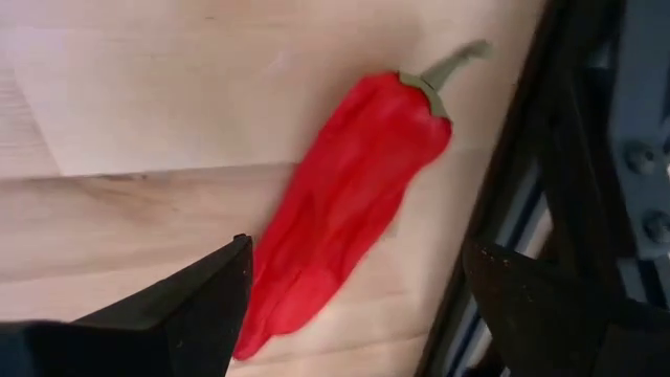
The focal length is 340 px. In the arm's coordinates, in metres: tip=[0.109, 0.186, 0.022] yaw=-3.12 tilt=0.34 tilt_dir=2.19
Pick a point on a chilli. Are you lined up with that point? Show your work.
Chilli: at (345, 199)
Going straight down, the gripper lands at: (357, 230)
Offset right in the picture ≈ -0.004 m
Offset up in the picture ≈ 0.013 m
Picture right, in the arm's axes = (cos(yaw), sin(yaw)) = (cos(-3.12), sin(-3.12)) = (-1.000, -0.022)
Picture up, in the arm's axes = (-sin(yaw), cos(yaw)) = (0.022, -1.000)
Move = offset right * picture right + offset up * picture up = -0.004 * (-1.000, -0.022) + 0.013 * (0.022, -1.000) = (0.004, -0.013) m
Goal = tip + move = (0.109, 0.186) + (0.004, -0.013) = (0.113, 0.173) m
Distance to move = sqrt(0.004^2 + (-0.013)^2) = 0.014 m
Lined up (within 0.02 m)? 0.014 < 0.02, so yes
